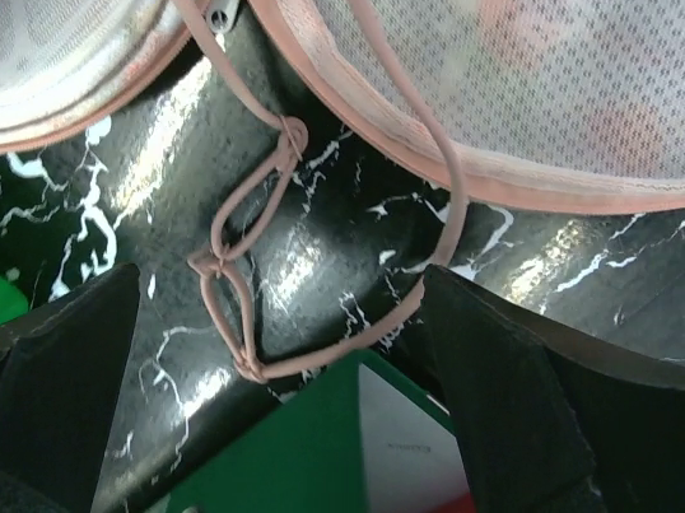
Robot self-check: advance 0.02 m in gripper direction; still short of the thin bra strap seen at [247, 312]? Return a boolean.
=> False
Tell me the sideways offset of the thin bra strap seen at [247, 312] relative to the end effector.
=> It's 0.4 in left.
